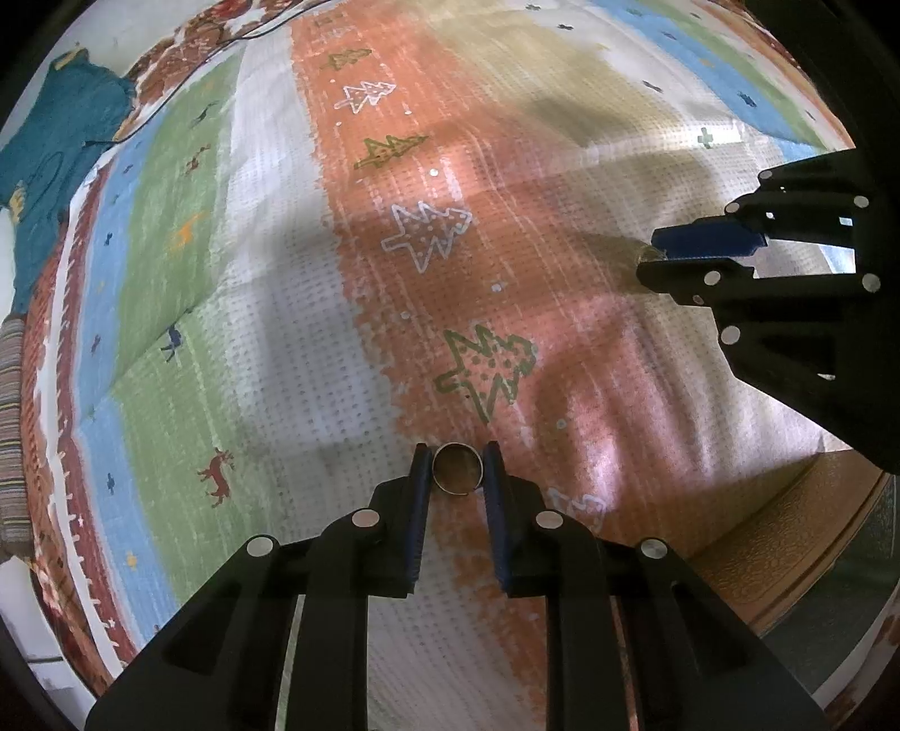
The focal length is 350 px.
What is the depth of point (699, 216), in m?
0.14
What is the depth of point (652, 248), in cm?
13.8
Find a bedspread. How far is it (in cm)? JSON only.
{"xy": [280, 314], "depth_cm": 13.9}
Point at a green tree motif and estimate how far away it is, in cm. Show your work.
Location: (485, 369)
Opposite edges: (449, 350), (519, 389)
Size in pixels = sqrt((519 - 449)**2 + (389 - 350)**2) = 80 px
Real size ~ 3.0 cm
Distance from the camera = focal length * real size / size in pixels = 350 * 3.0 / 80 = 13.1 cm
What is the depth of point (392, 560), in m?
0.06
